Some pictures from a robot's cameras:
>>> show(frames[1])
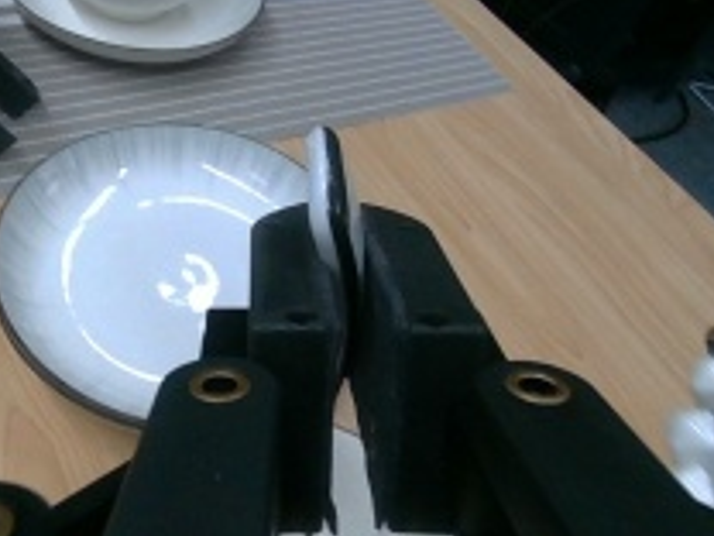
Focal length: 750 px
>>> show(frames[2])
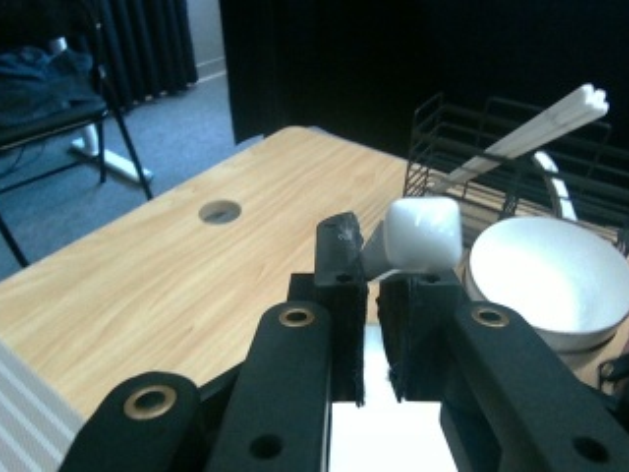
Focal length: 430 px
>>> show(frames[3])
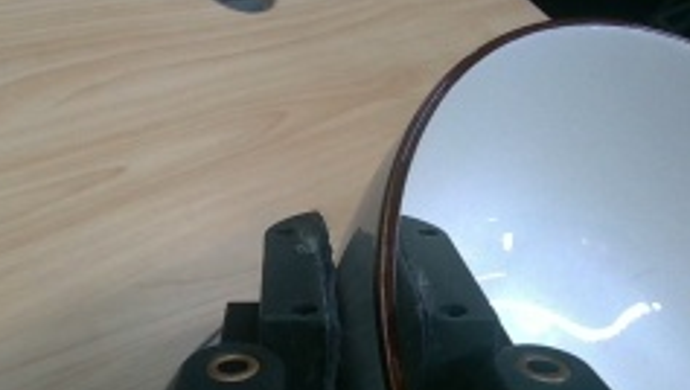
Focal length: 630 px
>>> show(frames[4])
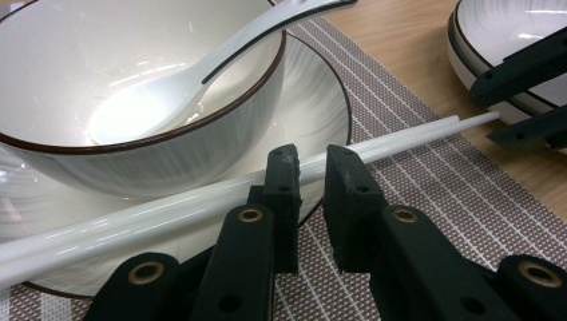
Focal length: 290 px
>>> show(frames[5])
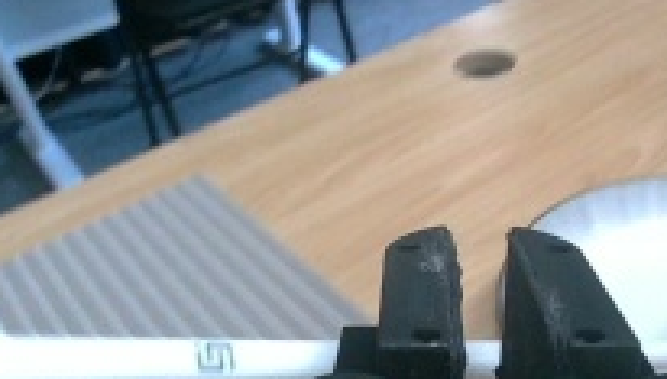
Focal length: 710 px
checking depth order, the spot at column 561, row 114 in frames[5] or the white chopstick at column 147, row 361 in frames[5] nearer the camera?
The white chopstick at column 147, row 361 in frames[5].
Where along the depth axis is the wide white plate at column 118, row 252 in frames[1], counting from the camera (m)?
0.362 m.
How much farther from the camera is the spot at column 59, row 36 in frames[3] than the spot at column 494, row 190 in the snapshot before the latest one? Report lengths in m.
0.168 m.
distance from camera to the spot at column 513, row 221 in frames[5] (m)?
0.407 m.
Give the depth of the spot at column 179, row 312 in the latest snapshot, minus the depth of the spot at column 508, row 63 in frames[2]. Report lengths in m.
-0.782 m.
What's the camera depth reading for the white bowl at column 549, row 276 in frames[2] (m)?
0.339 m.
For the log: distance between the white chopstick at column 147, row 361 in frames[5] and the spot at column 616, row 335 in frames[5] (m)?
0.061 m.
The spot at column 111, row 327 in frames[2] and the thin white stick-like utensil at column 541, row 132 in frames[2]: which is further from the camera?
The spot at column 111, row 327 in frames[2].
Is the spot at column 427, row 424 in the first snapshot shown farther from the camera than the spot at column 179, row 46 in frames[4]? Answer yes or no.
No.
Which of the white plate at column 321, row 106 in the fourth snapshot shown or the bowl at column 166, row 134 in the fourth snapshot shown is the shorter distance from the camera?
The bowl.
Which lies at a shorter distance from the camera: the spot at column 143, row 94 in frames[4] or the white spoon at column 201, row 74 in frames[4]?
The white spoon at column 201, row 74 in frames[4].
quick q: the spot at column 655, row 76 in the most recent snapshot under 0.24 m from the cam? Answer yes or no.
No.
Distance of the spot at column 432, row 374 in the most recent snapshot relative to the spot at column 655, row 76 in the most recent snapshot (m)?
0.514 m.
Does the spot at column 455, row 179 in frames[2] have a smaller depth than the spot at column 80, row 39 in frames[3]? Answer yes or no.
No.
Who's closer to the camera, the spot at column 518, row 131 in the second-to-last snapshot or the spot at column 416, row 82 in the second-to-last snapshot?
The spot at column 518, row 131 in the second-to-last snapshot.
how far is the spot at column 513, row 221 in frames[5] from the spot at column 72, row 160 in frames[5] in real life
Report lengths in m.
1.637 m.
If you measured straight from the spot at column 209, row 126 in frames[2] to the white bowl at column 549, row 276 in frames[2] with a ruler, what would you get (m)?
2.006 m.
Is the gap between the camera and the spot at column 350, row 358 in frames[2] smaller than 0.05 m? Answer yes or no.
No.
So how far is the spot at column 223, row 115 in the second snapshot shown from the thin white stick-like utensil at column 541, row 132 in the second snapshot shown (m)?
2.113 m.
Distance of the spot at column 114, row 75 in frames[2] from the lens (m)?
2.117 m.
